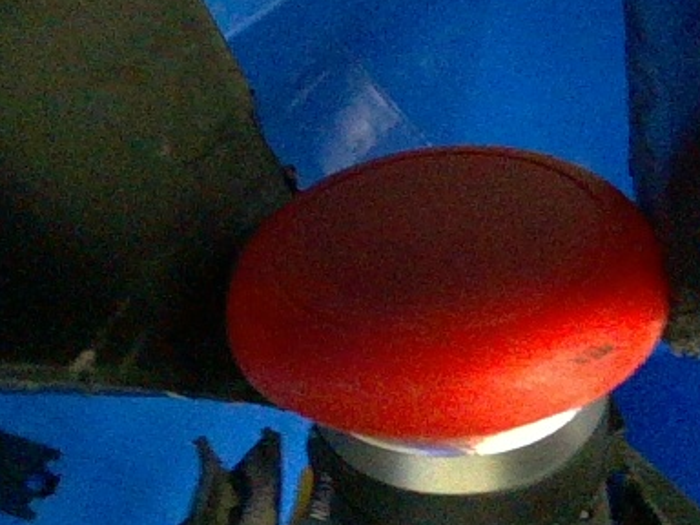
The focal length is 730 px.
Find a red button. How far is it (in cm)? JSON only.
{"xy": [452, 294], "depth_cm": 6.3}
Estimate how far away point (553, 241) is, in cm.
6.6
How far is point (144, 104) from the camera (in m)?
0.074
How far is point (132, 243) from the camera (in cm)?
7.0
